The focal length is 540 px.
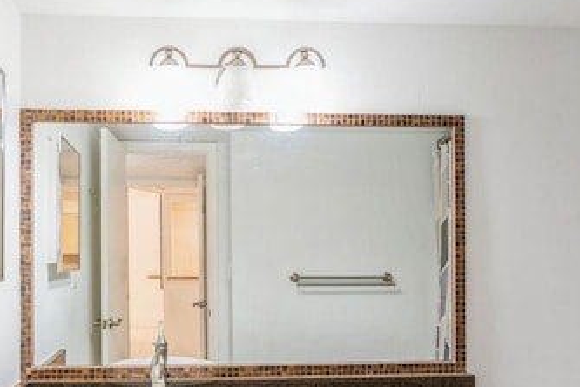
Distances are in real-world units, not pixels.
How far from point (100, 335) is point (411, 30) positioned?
151cm

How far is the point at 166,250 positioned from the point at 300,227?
468 millimetres

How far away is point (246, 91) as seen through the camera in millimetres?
1774

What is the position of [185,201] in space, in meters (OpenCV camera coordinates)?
(-0.36, 0.03, 1.79)

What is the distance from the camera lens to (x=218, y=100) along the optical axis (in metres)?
1.81

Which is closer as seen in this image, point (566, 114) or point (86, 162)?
point (86, 162)

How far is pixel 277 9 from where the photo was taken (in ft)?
6.13

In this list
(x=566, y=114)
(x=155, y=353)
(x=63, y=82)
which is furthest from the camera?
(x=566, y=114)

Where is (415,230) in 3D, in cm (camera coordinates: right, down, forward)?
(43, 14, 196)

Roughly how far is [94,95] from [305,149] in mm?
742

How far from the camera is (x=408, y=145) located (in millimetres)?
1992

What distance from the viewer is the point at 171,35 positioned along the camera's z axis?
1866 millimetres

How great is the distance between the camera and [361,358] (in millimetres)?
1850

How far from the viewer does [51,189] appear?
1.71 meters

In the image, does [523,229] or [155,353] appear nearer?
[155,353]

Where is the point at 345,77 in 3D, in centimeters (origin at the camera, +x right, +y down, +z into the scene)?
(18, -39, 198)

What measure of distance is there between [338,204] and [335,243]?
0.13 metres

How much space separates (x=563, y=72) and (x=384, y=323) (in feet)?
3.61

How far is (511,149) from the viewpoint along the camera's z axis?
207 centimetres

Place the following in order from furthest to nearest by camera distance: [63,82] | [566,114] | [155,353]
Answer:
[566,114] > [63,82] > [155,353]

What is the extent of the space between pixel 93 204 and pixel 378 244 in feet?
3.25

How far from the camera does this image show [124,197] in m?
1.75

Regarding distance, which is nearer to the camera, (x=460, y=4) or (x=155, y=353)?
(x=155, y=353)
